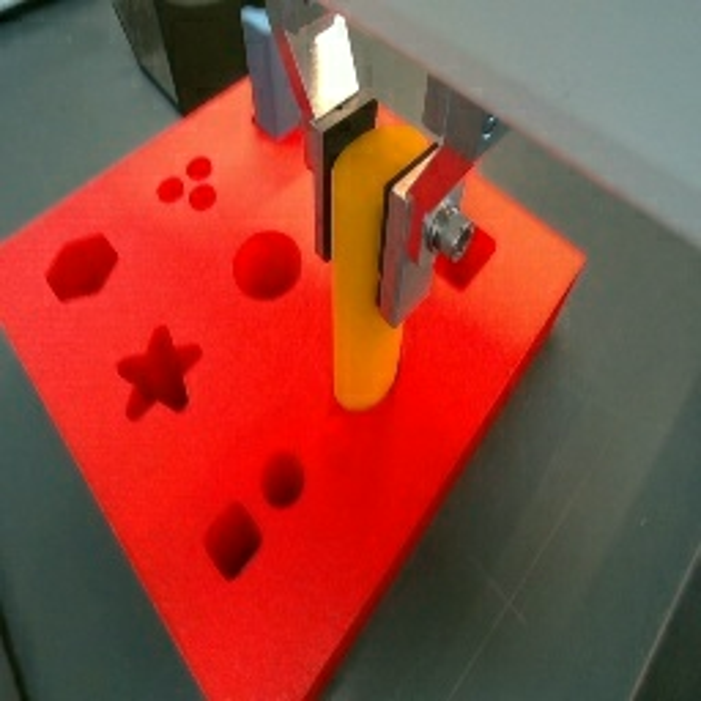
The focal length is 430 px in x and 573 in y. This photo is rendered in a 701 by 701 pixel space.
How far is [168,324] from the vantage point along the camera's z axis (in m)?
0.203

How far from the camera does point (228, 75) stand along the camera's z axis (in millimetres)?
371

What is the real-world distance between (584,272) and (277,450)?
230mm

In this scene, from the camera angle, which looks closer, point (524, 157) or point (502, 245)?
point (502, 245)

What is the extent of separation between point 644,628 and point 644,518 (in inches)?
1.60

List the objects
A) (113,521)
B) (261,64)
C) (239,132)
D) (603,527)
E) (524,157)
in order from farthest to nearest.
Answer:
(524,157), (239,132), (261,64), (603,527), (113,521)

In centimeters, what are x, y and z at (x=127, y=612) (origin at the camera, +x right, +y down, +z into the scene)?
(-9.8, 8.9, 19.4)

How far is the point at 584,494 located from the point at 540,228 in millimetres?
108

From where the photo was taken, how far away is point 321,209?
139mm

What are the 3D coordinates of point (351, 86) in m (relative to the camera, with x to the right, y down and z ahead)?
(0.003, -0.061, 0.131)

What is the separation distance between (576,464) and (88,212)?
285 mm

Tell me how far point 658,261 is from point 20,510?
1.314ft

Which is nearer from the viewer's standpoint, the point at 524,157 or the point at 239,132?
the point at 239,132

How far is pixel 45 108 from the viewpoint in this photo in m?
0.367

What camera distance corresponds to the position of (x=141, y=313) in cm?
20.6

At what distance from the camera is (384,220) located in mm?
125

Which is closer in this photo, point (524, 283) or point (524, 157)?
point (524, 283)

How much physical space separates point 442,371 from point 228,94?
0.205 meters

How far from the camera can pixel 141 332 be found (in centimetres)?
20.1

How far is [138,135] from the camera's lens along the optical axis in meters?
0.351

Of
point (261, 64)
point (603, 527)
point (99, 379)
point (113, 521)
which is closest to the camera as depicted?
point (113, 521)

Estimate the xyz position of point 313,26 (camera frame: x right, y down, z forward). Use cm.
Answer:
(-0.8, -6.7, 11.5)

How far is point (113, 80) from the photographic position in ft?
1.266
